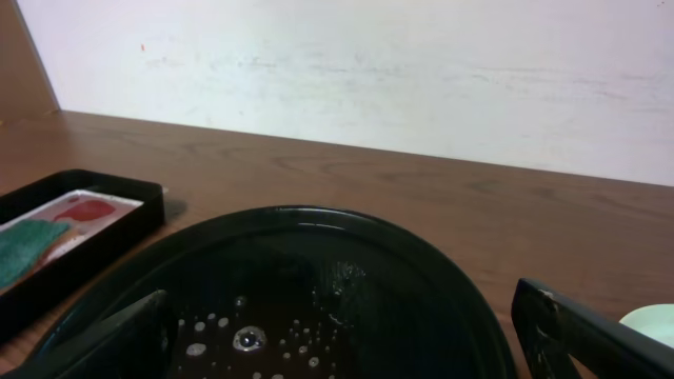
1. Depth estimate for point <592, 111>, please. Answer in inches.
19.9
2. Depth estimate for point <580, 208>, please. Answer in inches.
18.0
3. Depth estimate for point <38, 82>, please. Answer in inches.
32.8
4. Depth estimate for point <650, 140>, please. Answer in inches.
19.6
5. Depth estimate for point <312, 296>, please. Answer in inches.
12.5
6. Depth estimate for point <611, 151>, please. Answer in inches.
20.5
